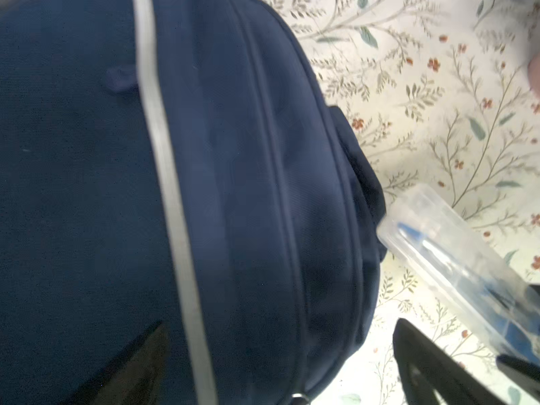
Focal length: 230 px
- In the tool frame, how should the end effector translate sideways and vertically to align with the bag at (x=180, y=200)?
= Left: 0.047 meters, up: 0.039 meters
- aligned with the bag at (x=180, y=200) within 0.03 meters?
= Nope
